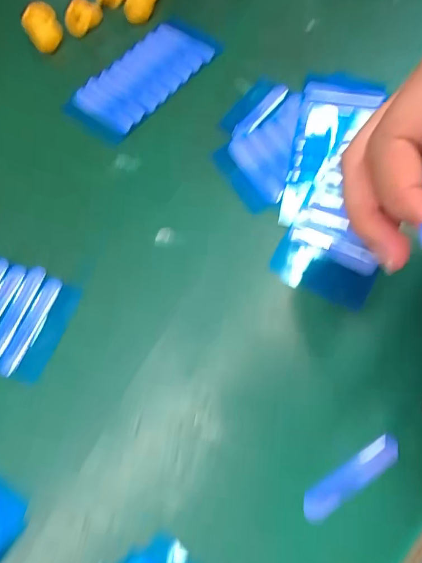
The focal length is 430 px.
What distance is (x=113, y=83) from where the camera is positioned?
0.297 metres

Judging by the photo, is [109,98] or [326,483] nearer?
[326,483]

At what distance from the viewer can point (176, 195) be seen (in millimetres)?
259

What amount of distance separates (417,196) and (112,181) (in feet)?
0.601

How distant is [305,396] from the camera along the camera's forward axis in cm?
22.0

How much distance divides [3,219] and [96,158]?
0.069 m

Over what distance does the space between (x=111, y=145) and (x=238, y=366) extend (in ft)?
0.537

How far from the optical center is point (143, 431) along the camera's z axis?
21.8 cm

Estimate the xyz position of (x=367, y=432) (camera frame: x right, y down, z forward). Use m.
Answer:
(0.075, 0.073, 0.207)

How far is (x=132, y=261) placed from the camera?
24.6 centimetres

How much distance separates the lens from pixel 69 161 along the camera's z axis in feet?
0.888

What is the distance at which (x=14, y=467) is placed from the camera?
20.1cm

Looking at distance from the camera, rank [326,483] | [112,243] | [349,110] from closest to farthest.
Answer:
[326,483], [112,243], [349,110]

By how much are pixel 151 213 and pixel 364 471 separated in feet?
0.581

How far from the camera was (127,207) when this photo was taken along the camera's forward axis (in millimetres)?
259

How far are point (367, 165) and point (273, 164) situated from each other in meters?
0.109

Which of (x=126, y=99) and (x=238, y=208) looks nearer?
(x=238, y=208)

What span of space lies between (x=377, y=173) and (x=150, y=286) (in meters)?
0.135

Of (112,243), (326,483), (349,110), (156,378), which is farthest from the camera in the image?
(349,110)

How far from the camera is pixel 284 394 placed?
0.222 meters

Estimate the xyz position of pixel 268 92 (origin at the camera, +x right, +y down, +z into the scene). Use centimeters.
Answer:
(3.9, -12.9, 29.0)

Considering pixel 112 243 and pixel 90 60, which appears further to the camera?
pixel 90 60

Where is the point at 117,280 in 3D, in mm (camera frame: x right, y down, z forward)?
(-53, -1, 243)
